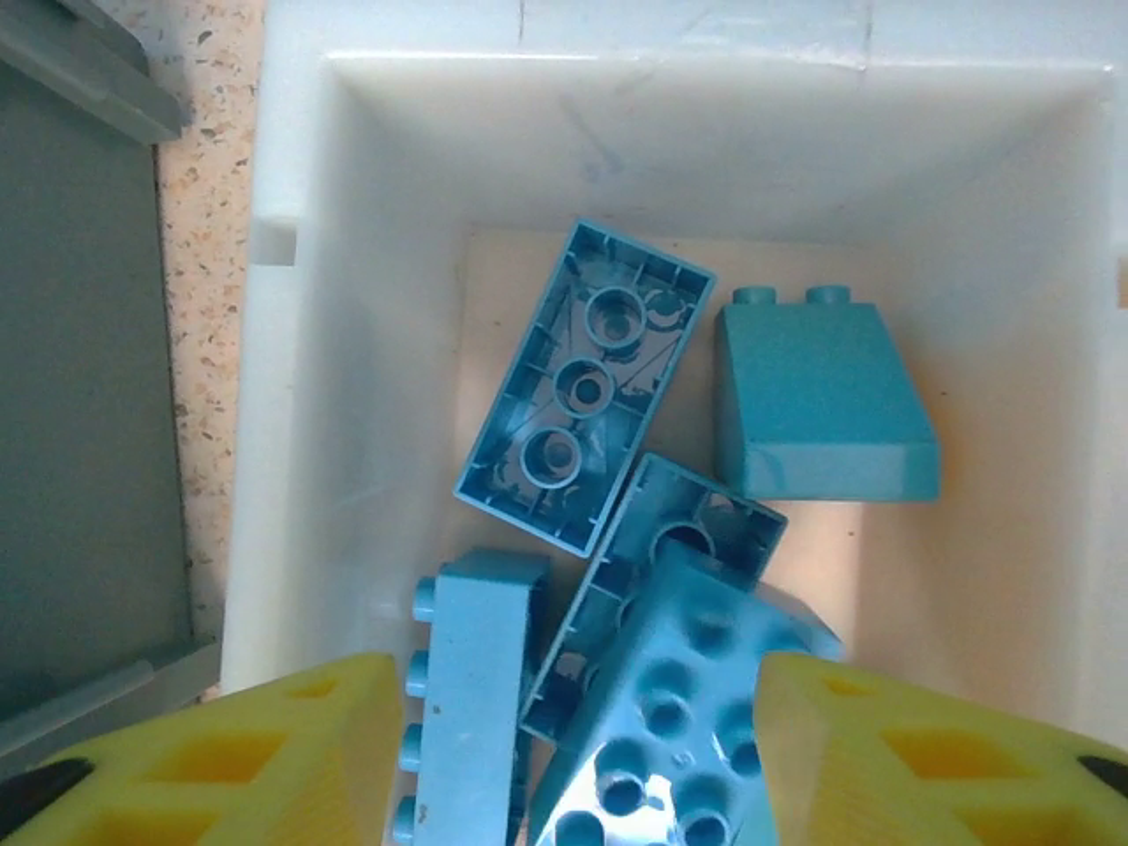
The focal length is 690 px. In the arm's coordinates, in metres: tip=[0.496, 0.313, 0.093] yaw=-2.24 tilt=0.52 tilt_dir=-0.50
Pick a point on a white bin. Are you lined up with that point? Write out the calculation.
White bin: pixel (705, 143)
Spot straight below the gripper: (598, 610)
Gap right in the picture: about 0.020 m
Gap up in the picture: about 0.081 m
Picture right, in the arm's axes = (cos(yaw), sin(yaw)) = (cos(-2.24), sin(-2.24)) = (-0.620, -0.784)
Picture up, in the arm's axes = (-sin(yaw), cos(yaw)) = (0.784, -0.620)
Move = gap right * picture right + gap up * picture up = 0.020 * (-0.620, -0.784) + 0.081 * (0.784, -0.620) = (0.051, -0.066) m
New position = tip + move = (0.496, 0.313) + (0.051, -0.066) = (0.547, 0.247) m
Length of the move = sqrt(0.051^2 + (-0.066)^2) = 0.083 m
Lined up (within 0.02 m)? 0.083 >= 0.02, so no
